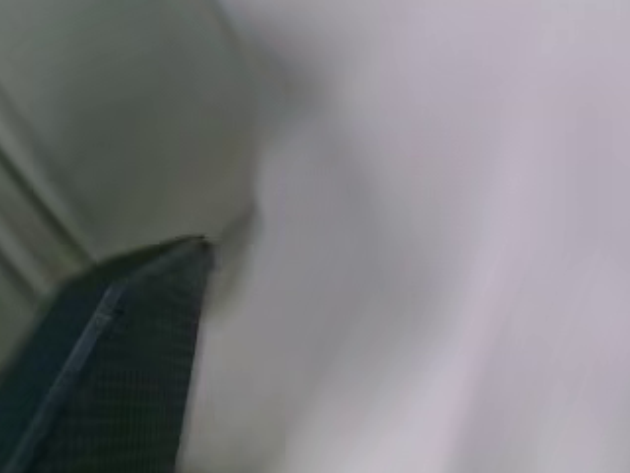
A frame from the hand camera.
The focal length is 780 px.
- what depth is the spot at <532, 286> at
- It's 24.3 centimeters away.
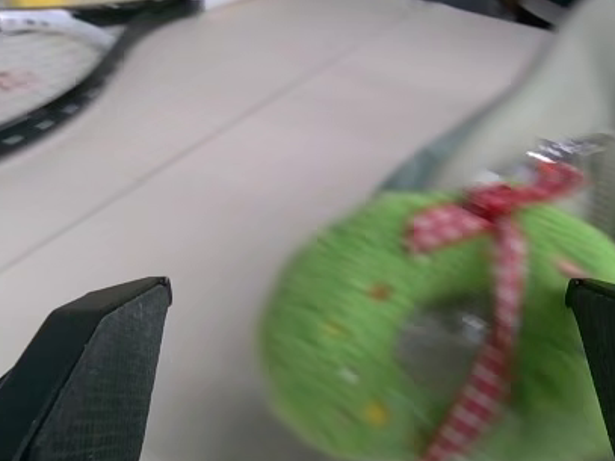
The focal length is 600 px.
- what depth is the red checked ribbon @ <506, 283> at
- It's 10.6 centimeters away.
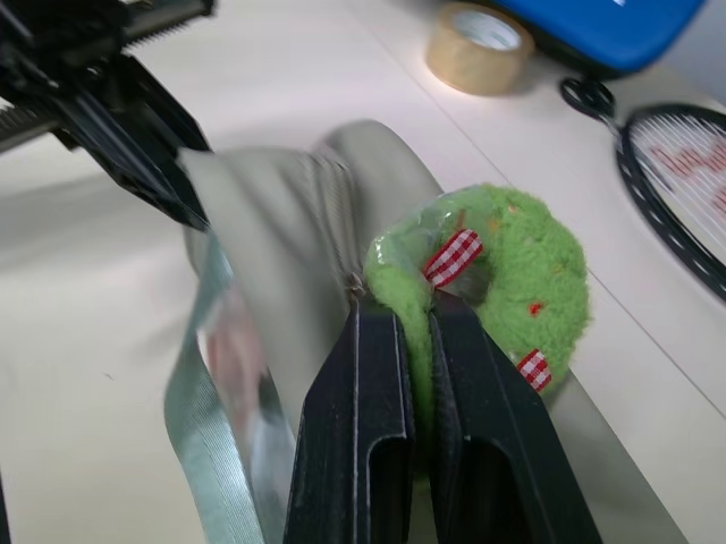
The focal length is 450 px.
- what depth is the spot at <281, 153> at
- It's 13.4 centimeters away.
